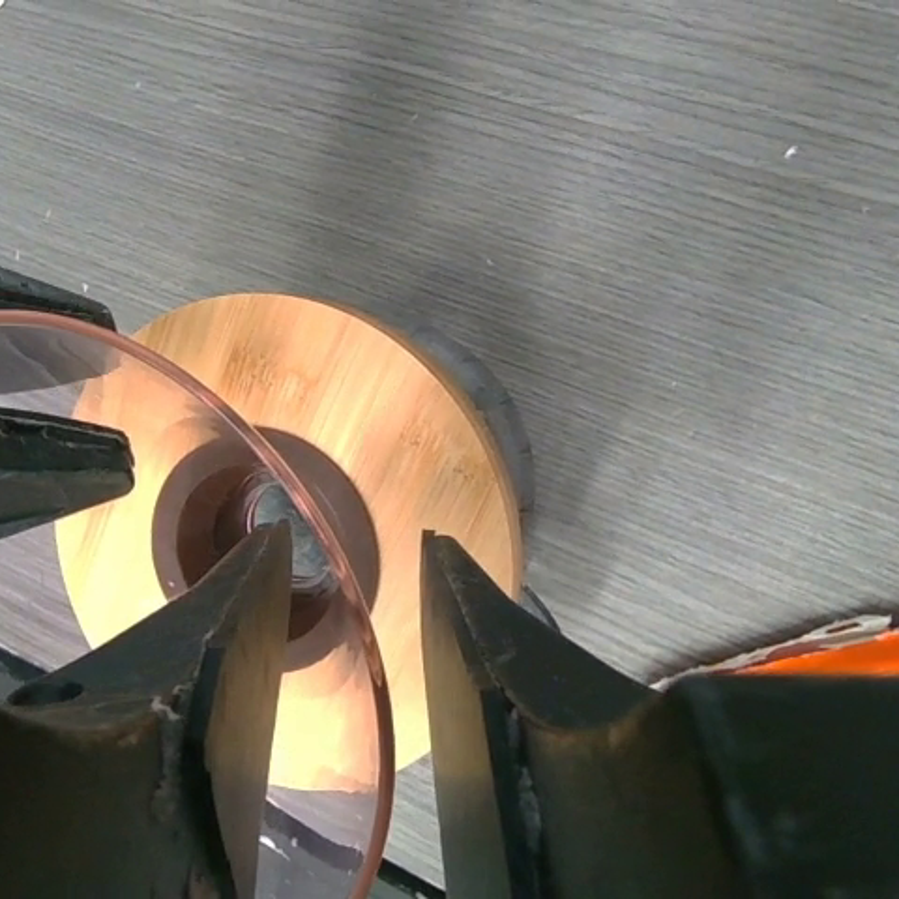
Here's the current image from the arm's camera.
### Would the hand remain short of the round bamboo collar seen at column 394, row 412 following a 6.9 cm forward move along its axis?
Nope.

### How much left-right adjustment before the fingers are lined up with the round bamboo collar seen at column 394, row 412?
Looks like 0.9 cm right.

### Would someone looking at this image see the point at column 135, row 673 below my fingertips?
Yep.

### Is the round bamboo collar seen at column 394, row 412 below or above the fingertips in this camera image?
The round bamboo collar seen at column 394, row 412 appears above the fingertips in the camera image.

